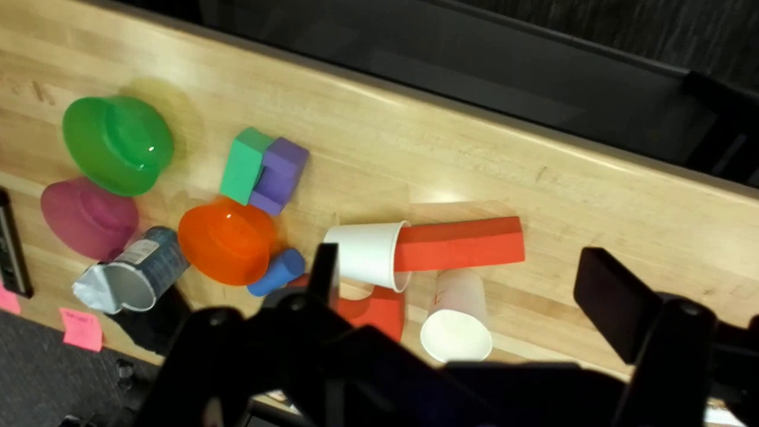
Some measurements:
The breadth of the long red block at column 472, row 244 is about 50 millimeters.
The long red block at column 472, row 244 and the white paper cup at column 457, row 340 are 106 millimeters apart.
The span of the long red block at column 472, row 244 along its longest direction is 134 millimeters.
